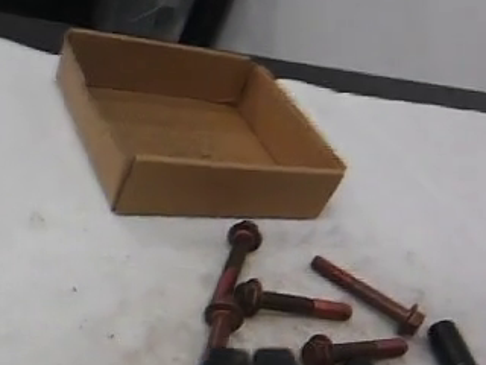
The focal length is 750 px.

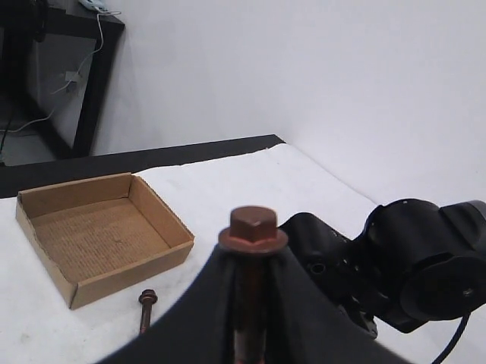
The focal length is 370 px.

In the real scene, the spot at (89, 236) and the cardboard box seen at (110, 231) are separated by 0.026 m, point to point.
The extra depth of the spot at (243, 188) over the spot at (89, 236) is 0.234 m.
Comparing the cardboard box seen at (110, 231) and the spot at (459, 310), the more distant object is the cardboard box seen at (110, 231).
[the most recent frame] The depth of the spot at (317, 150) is 0.918 m.
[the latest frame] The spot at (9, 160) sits 1.573 m from the camera.
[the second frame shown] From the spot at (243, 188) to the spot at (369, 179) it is 0.313 m.
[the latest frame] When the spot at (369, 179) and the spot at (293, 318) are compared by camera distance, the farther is the spot at (369, 179).
